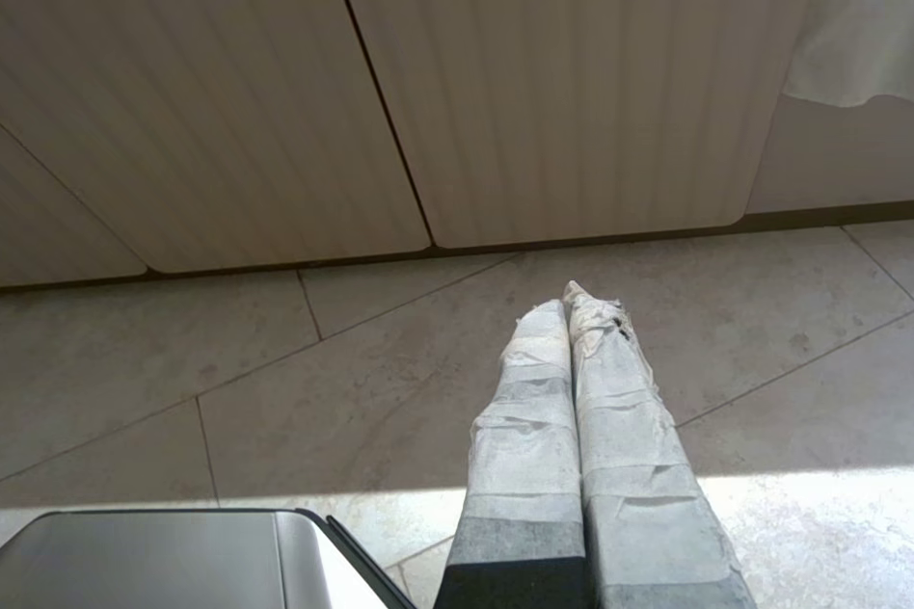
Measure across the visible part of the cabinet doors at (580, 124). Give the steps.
Real span ≈ 41.5 cm
Edge pixels: (394, 124), (769, 124)
Apparent span = 769 − 394 = 375 px
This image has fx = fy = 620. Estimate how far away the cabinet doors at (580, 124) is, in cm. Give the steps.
Distance = focal length × real span / apparent span = 620 × 41.5 / 375 = 68.6 cm
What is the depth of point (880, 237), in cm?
85.6
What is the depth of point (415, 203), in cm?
79.5
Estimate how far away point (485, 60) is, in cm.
61.2
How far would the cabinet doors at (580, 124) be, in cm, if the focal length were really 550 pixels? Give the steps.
Distance = focal length × real span / apparent span = 550 × 41.5 / 375 = 60.9 cm
